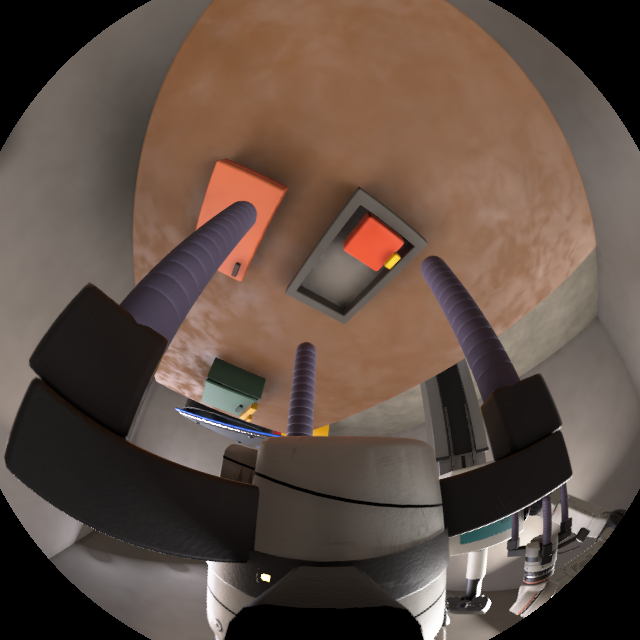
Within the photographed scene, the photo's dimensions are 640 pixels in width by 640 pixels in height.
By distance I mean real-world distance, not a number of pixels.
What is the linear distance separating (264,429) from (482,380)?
4.123 feet

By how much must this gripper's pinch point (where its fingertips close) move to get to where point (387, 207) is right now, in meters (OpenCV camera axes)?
(0.046, -0.060, 0.008)

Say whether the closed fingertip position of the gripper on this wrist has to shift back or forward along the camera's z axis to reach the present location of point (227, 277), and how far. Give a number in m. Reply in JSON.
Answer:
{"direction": "forward", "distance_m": 0.085}

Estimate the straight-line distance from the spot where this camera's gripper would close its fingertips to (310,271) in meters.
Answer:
0.069

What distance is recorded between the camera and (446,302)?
92 mm

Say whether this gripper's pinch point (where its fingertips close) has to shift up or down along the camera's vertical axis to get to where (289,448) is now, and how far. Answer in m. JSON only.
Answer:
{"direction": "down", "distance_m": 0.051}

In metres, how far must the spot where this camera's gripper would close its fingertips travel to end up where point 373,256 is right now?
0.054

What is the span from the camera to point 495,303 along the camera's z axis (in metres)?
0.206

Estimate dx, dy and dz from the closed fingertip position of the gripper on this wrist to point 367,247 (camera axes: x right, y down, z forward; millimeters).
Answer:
(31, -31, 24)

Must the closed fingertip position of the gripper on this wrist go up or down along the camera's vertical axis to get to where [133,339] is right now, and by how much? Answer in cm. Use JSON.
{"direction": "down", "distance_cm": 3.0}

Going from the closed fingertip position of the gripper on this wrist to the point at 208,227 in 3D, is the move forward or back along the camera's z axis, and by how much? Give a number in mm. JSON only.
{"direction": "back", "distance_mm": 72}

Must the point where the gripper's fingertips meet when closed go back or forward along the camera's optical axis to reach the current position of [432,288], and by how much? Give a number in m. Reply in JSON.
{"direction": "back", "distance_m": 0.031}

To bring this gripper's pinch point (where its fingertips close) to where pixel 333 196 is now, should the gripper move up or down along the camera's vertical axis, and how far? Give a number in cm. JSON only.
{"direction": "up", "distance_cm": 7.3}

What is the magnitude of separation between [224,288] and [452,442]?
3.086 ft

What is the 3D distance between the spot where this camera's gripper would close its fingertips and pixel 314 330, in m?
0.139

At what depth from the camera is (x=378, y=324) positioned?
0.828 feet

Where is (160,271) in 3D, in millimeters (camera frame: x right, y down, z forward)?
(-41, -13, 45)

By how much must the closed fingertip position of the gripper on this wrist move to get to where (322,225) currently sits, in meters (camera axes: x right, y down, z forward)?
(-0.004, -0.055, 0.036)

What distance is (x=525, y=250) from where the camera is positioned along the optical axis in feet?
0.493

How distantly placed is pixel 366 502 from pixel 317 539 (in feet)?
0.036
